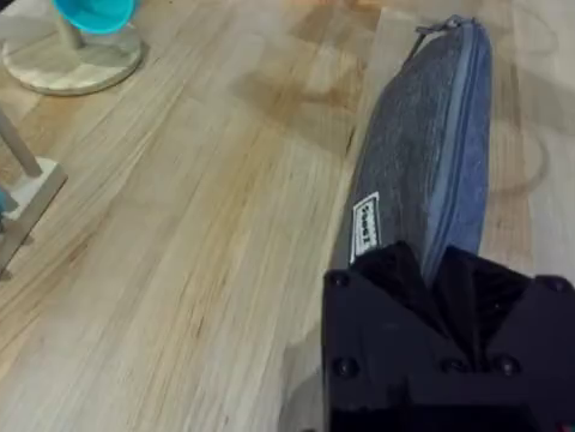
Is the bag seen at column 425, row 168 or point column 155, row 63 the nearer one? the bag seen at column 425, row 168
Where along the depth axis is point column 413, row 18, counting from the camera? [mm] 432 millimeters
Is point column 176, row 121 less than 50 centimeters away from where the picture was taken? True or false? true
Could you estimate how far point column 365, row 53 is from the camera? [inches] 15.5 inches
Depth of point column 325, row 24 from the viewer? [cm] 41.5 centimeters
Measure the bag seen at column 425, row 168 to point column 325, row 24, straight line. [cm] 25.8 centimeters
